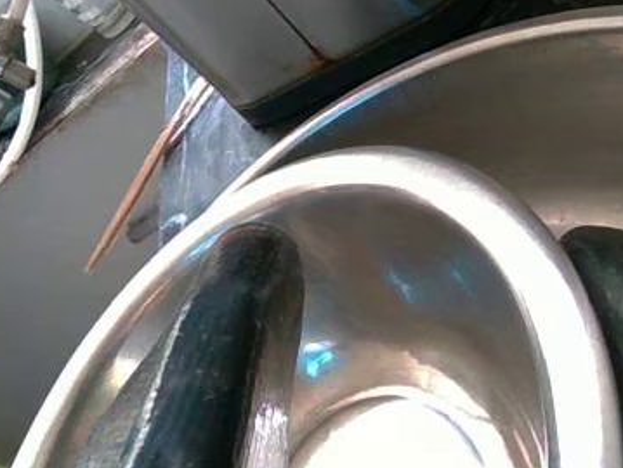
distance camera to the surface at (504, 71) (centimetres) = 14
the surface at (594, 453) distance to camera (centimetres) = 7
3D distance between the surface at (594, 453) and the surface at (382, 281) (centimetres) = 6
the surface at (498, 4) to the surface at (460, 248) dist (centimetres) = 14
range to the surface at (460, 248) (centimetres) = 10
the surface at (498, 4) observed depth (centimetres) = 21
